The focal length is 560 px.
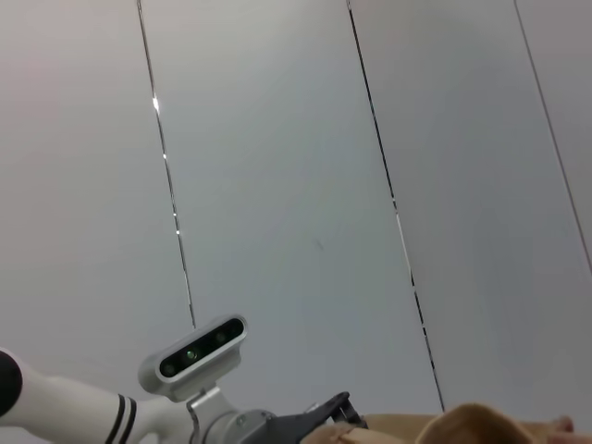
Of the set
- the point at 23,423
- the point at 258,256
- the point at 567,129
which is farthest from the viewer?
the point at 258,256

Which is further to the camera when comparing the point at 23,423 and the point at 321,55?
the point at 321,55

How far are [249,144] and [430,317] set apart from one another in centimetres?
42.3

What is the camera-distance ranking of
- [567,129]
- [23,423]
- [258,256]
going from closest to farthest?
[23,423] < [567,129] < [258,256]

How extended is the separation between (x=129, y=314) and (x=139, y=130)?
0.927 ft

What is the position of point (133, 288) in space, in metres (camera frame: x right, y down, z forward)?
(-0.249, 0.096, 0.832)

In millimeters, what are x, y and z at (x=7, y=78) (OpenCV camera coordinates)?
(-434, -214, 834)

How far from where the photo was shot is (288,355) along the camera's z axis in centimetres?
88.7

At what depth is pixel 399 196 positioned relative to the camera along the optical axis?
98.1 centimetres

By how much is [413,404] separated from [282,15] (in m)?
0.705

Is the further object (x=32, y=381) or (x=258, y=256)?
(x=258, y=256)

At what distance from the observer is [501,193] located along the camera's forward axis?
2.600 ft

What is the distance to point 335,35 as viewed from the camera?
1.016m

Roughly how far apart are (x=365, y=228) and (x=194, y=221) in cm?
29.2

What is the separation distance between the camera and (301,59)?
98.7 centimetres

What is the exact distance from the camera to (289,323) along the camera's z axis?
2.942ft

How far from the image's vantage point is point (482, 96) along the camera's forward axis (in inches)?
32.51

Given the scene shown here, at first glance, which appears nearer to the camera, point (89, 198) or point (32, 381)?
point (32, 381)

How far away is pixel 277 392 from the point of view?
2.859 feet

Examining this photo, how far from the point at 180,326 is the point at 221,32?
0.491 m

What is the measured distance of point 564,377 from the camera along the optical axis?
2.406 feet

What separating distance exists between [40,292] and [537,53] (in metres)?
0.758

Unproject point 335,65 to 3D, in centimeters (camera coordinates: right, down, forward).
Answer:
(5.9, -28.3, 100.5)
